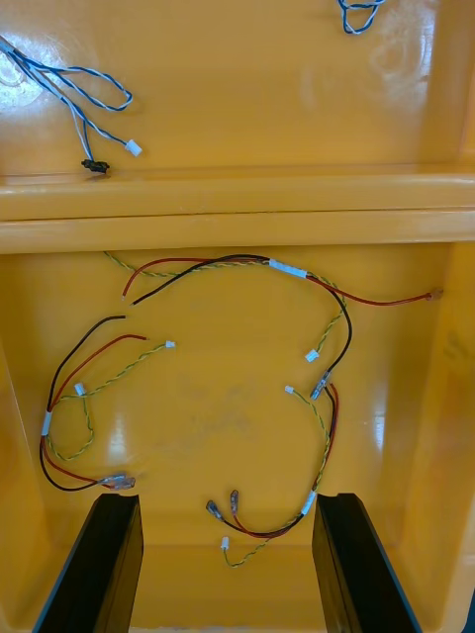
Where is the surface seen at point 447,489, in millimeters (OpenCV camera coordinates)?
(146, 115, 258)

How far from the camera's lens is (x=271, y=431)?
0.959 ft

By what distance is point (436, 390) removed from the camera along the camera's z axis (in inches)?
10.52

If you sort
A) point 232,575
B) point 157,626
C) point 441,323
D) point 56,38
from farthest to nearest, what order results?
point 232,575 → point 157,626 → point 441,323 → point 56,38

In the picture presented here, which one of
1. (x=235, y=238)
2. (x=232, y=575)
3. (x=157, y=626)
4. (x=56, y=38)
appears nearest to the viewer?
(x=235, y=238)

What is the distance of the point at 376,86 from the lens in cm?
21.2

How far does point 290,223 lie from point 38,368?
207 mm

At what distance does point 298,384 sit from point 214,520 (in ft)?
0.47

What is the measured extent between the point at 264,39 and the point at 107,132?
0.10m

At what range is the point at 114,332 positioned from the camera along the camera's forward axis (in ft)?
0.87

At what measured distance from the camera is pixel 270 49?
0.21 meters

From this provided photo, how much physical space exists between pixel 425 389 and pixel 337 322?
0.278ft

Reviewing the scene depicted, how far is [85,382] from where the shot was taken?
0.28 m

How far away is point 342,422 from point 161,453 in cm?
13.9

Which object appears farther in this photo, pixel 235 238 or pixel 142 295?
pixel 142 295

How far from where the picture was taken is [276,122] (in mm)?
219

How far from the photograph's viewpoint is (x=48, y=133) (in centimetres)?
22.3

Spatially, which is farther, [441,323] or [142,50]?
[441,323]

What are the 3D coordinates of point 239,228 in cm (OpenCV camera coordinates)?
(0.5, -4.0, 17.8)

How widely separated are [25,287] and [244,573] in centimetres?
28.0

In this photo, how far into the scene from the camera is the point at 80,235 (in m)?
0.18

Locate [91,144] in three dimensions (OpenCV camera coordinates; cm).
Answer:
(-8.0, -9.9, 22.5)

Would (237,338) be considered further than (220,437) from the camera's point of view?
No
